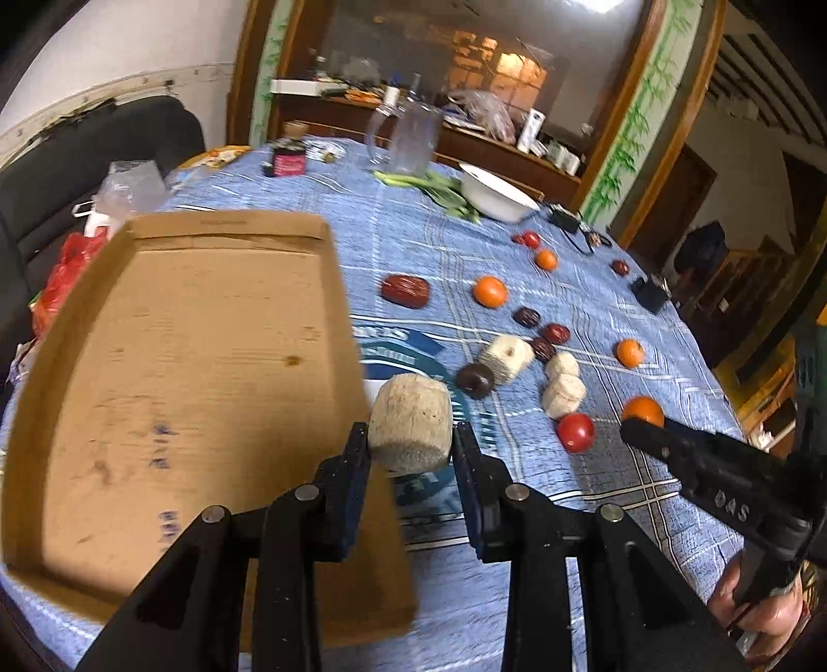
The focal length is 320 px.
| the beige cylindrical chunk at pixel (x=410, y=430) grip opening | 31 mm |
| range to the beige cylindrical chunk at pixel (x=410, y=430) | 106 mm |
